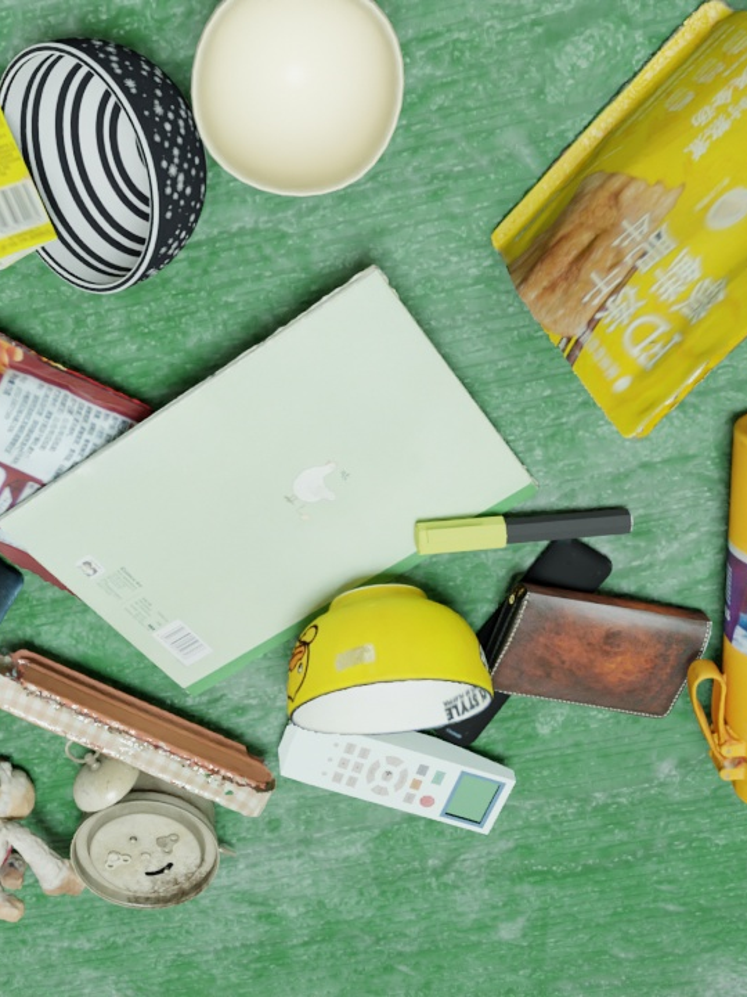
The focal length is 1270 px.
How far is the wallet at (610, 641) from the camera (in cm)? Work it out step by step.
Edges: (482, 638), (688, 670)
True size across the line of sight ≈ 12.2 cm
Size in the image = √((688 - 482)² + (670 - 638)²) = 208 px
Distance = focal length · true size / size in the image = 1270 · 12.2 / 208 = 74.5 cm
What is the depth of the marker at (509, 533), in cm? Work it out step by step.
Edges: (414, 538), (631, 520)
True size across the line of sight ≈ 12.4 cm
Size in the image = √((631 - 414)² + (538 - 520)²) = 218 px
Distance = focal length · true size / size in the image = 1270 · 12.4 / 218 = 72.2 cm
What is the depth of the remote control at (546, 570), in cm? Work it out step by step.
Edges: (589, 544), (438, 736)
True size across the line of sight ≈ 14.7 cm
Size in the image = √((589 - 438)² + (736 - 544)²) = 244 px
Distance = focal length · true size / size in the image = 1270 · 14.7 / 244 = 76.5 cm
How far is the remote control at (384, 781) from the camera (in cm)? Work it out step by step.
Edges: (282, 736), (506, 800)
True size across the line of sight ≈ 14.7 cm
Size in the image = √((506 - 282)² + (800 - 736)²) = 233 px
Distance = focal length · true size / size in the image = 1270 · 14.7 / 233 = 80.1 cm
